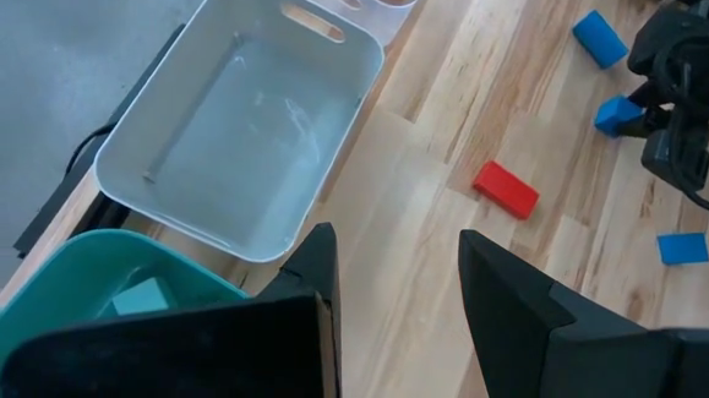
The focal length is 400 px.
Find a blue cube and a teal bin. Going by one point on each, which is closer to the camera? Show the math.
Blue cube: at (600, 41), depth ≈ 44.1 cm
Teal bin: at (113, 271), depth ≈ 29.2 cm
Compare the depths: 29.2 < 44.1
Closer to the camera: teal bin
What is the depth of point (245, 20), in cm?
34.3
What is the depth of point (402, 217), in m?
0.369
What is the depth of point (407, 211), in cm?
37.1
